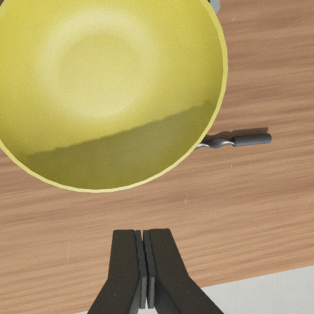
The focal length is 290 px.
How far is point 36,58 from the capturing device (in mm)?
185

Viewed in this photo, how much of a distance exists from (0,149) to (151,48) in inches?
5.63

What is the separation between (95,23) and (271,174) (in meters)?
0.24

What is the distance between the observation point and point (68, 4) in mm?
170

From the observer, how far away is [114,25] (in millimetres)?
192

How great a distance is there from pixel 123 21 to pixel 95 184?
11.8cm

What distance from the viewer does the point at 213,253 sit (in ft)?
1.29

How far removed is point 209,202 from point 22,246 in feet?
0.68

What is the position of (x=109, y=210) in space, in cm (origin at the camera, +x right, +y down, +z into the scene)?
(-4.9, 5.6, 29.7)

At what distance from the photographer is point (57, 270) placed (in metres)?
0.33

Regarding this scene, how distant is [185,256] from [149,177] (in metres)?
0.19

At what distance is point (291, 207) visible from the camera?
0.38m

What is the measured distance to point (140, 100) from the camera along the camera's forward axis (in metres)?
0.23

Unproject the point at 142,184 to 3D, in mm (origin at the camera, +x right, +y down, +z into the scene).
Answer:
(-14, 27, 289)

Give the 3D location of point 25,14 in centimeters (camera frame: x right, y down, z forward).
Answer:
(-7.4, -8.1, 15.6)

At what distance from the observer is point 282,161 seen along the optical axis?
0.32 m

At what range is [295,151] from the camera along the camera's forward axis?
319 mm
